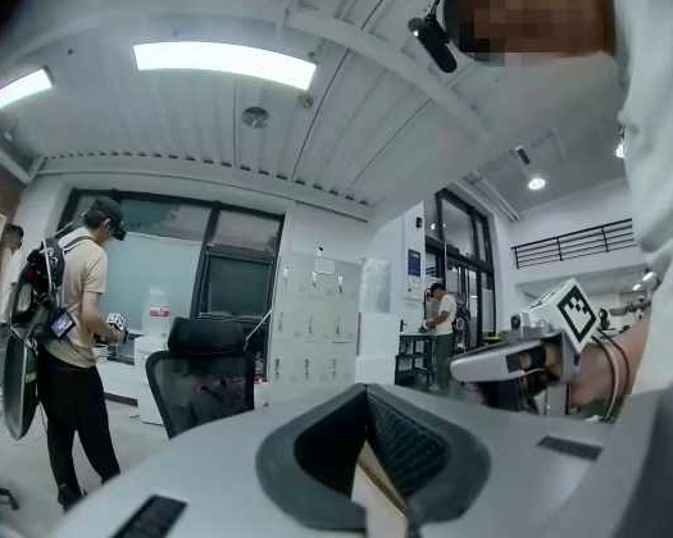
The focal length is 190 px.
camera-to-point x=185, y=258 distance ... 2.2 m
camera-to-point x=357, y=164 distance ... 2.1 m
camera-to-point x=498, y=136 distance ... 1.1 m
camera-to-point x=448, y=299 distance ... 2.2 m
camera-to-point x=403, y=278 distance ... 3.0 m
camera-to-point x=476, y=195 distance ... 4.7 m
